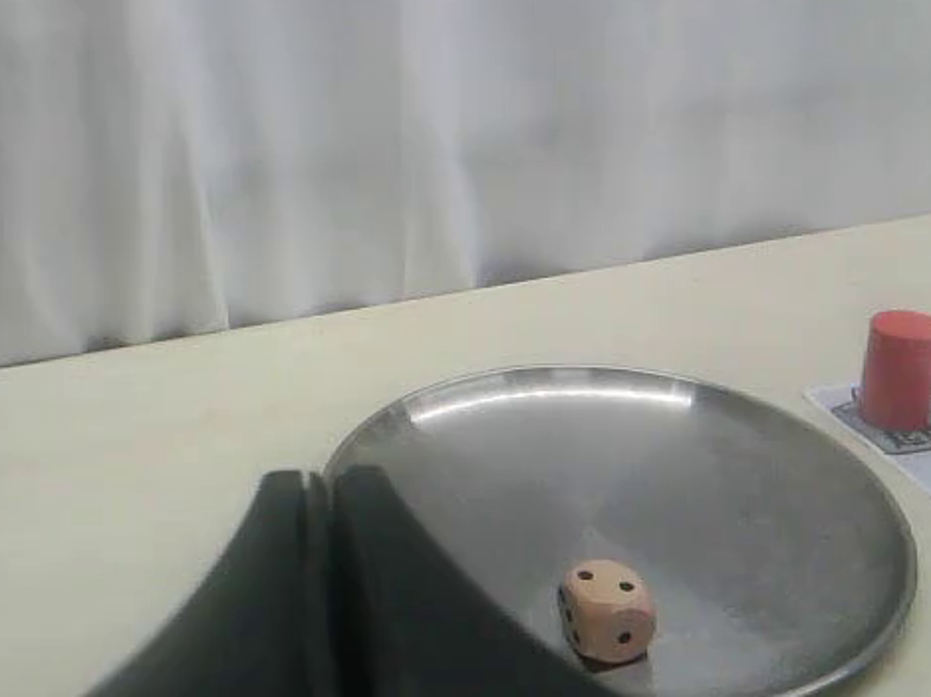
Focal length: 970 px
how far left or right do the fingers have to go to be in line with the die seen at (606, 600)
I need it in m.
Probably 0.10 m to the right.

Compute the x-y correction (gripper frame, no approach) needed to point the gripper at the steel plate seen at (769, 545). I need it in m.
The gripper should go 0.19 m to the right and 0.17 m down.

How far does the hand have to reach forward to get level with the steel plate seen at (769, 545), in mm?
The steel plate seen at (769, 545): 266 mm.

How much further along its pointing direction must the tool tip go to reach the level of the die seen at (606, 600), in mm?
206 mm in the pointing direction.

